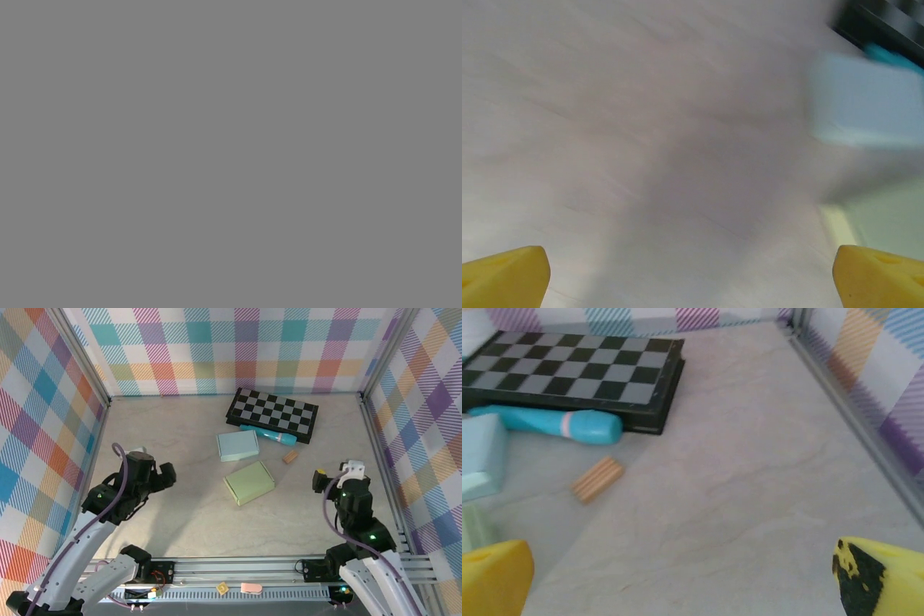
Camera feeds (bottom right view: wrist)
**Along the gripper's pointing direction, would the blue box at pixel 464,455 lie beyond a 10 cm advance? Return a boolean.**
True

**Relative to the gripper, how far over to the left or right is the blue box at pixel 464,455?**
Left 0.255 m

